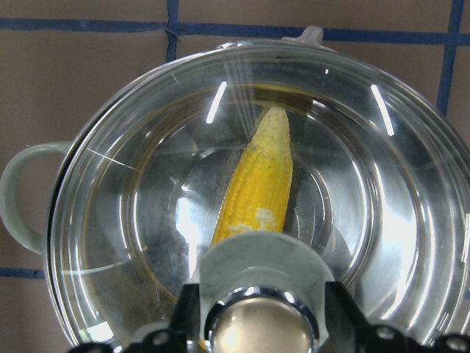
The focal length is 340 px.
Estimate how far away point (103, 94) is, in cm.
30.6
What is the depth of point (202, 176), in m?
0.28
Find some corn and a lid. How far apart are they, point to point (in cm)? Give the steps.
Corn: at (257, 195), depth ≈ 22.7 cm
Lid: at (379, 201), depth ≈ 25.6 cm
Gap in the image plane ≈ 9.4 cm
Depth gap = 25.6 − 22.7 = 2.9 cm
Straight-line distance = √(gap in the image plane² + depth gap²) = √(9.4² + 2.9²) = 9.8 cm
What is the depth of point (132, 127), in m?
0.19
